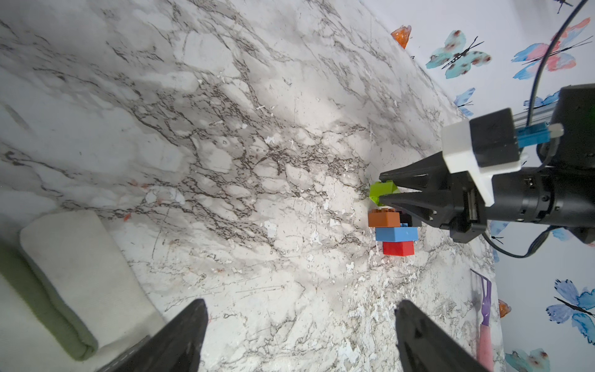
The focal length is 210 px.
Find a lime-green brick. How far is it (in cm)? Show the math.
Pixel: (383, 190)
Edge pixels: (371, 200), (393, 182)
Size in the image = sqrt((393 - 371)**2 + (200 - 182)**2) = 28 px
Real size ~ 3.5 cm
Distance = focal length * real size / size in the image = 210 * 3.5 / 28 = 26.2 cm
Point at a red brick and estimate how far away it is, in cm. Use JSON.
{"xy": [398, 248], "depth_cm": 30.1}
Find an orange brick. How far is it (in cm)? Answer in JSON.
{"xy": [383, 218], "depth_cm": 28.8}
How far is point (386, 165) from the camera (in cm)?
35.5
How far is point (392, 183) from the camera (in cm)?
25.6
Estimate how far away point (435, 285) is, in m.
0.395
